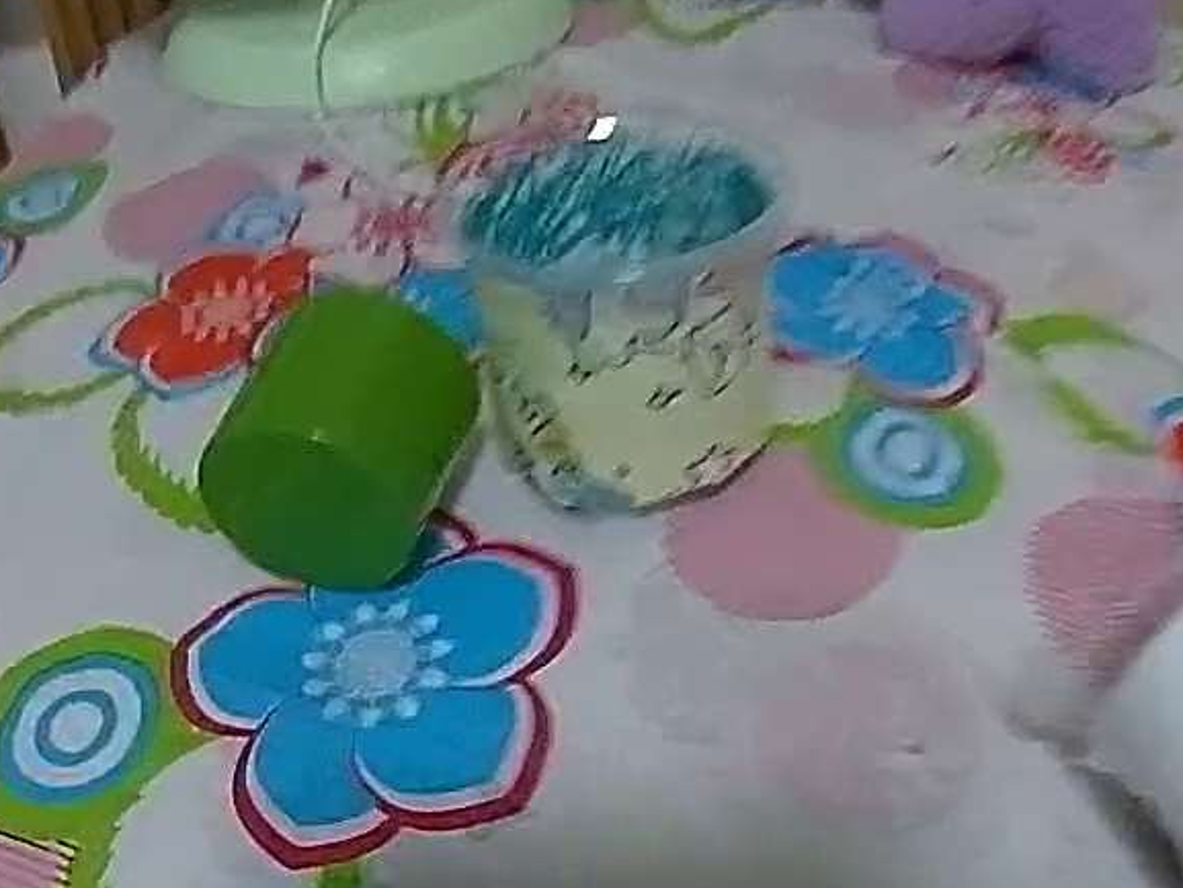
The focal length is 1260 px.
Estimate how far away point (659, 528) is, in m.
0.287
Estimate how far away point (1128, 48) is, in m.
0.430
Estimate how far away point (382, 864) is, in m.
0.233
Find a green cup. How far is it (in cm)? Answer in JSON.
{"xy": [343, 464], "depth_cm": 24.9}
